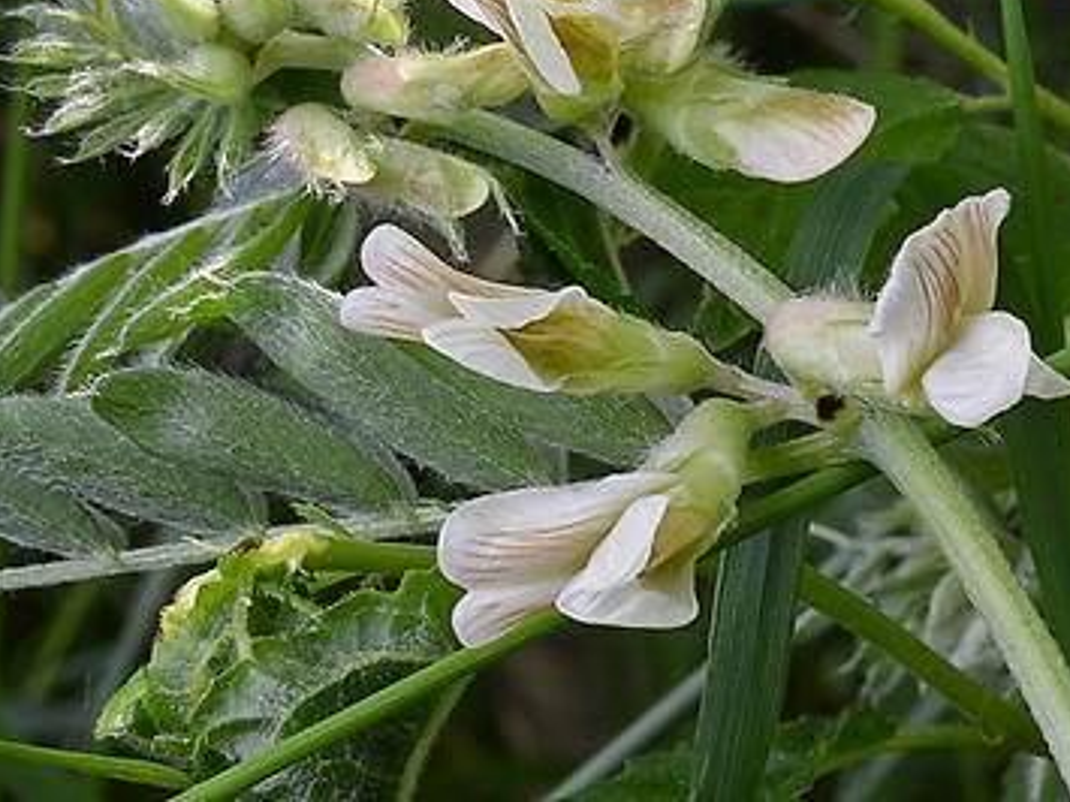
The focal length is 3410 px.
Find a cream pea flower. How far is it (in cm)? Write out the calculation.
Pixel: (516, 327)
Edges: (354, 290), (709, 378)
Apparent size = √((709 − 354)² + (378 − 290)²) = 366 px
Actual size ≈ 1.7 cm
Distance from the camera = focal length × actual size / apparent size = 3410 × 1.7 / 366 = 15.8 cm
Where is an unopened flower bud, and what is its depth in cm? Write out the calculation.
Pixel: (752, 122)
Edges: (625, 97), (866, 137)
Apparent size = √((866 − 625)² + (137 − 97)²) = 244 px
Actual size ≈ 1.2 cm
Distance from the camera = focal length × actual size / apparent size = 3410 × 1.2 / 244 = 16.8 cm
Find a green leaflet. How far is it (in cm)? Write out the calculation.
Pixel: (432, 396)
Edges: (230, 315), (634, 462)
Apparent size = √((634 − 230)² + (462 − 315)²) = 430 px
Actual size ≈ 2.2 cm
Distance from the camera = focal length × actual size / apparent size = 3410 × 2.2 / 430 = 17.4 cm
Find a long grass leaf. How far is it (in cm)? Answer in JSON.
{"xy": [1047, 417], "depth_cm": 17.9}
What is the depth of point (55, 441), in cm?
17.7
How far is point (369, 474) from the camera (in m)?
0.177
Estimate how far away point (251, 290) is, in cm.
17.3
